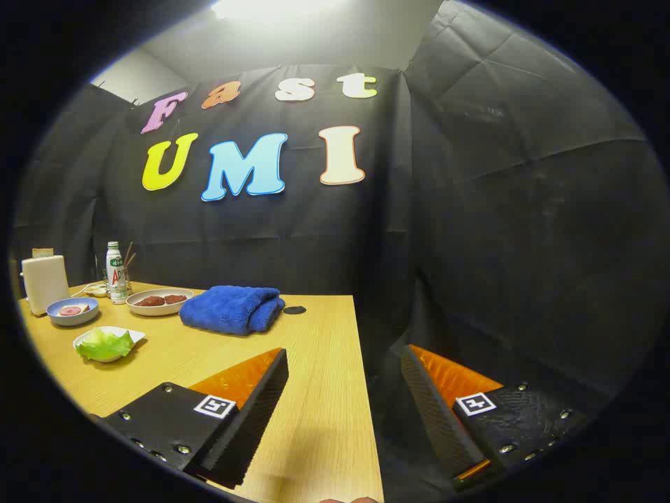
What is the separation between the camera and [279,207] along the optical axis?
2.141ft

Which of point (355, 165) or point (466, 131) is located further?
point (355, 165)

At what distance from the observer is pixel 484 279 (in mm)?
458

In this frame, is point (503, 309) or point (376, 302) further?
point (376, 302)

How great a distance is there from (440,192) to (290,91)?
71.1 centimetres

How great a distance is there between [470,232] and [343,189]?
0.390 m

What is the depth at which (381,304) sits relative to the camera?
0.690 m

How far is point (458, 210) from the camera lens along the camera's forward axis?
530 millimetres

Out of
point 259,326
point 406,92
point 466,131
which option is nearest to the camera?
point 259,326

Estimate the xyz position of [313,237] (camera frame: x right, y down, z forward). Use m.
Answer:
(-0.065, -0.046, 0.658)

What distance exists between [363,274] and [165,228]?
2.378 feet

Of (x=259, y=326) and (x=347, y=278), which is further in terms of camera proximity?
(x=347, y=278)

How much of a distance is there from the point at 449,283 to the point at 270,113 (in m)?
0.875

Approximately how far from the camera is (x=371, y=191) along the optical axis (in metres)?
0.665

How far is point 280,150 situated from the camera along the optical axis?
2.128 feet

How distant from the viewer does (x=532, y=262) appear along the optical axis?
1.122 feet

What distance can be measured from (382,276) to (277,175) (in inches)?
19.25

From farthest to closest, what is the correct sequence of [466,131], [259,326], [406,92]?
[406,92] → [466,131] → [259,326]

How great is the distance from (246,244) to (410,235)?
51.1 centimetres

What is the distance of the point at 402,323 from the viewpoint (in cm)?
68.6

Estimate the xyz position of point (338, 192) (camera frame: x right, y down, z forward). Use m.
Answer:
(0.008, -0.203, 0.656)

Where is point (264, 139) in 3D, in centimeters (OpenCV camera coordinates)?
(-24.6, -43.5, 64.5)

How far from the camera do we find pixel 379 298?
0.691 meters
